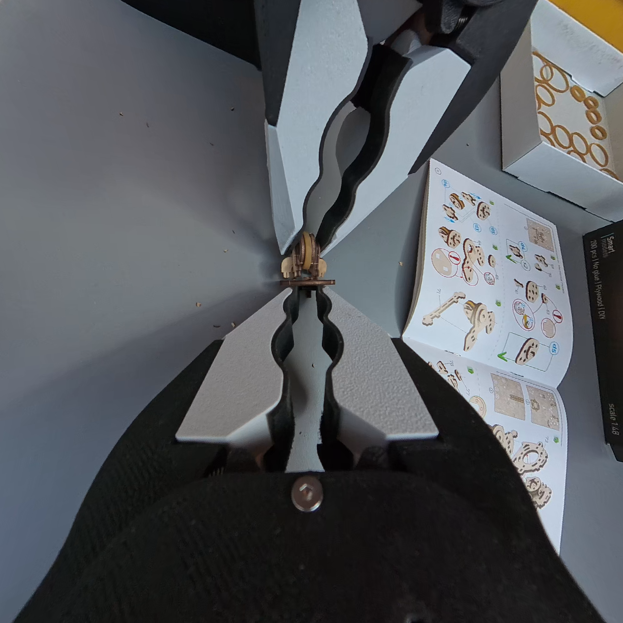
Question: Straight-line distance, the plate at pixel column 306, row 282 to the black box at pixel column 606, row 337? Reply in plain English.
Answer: Somewhere around 26.8 centimeters.

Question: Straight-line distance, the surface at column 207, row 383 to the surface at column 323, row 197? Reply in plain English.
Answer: Somewhere around 14.5 centimeters.

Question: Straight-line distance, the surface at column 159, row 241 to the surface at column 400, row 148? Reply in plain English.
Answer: Somewhere around 12.8 centimeters.

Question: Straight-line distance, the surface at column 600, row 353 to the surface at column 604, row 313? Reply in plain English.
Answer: Somewhere around 3.5 centimeters.

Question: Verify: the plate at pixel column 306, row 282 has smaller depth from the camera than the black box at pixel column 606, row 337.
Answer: yes

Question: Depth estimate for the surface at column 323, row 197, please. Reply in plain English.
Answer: About 17.7 centimeters from the camera.

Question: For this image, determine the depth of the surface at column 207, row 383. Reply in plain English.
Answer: 7.8 centimeters from the camera.

